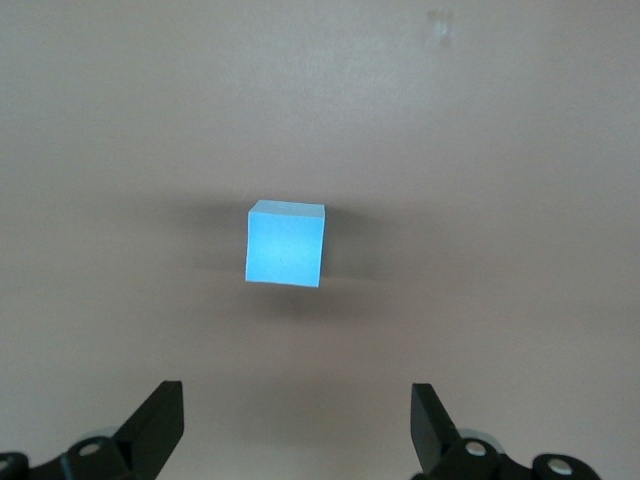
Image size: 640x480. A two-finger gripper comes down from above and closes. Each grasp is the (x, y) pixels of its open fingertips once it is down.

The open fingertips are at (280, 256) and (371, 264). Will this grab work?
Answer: No

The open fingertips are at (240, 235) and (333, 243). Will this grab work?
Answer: Yes

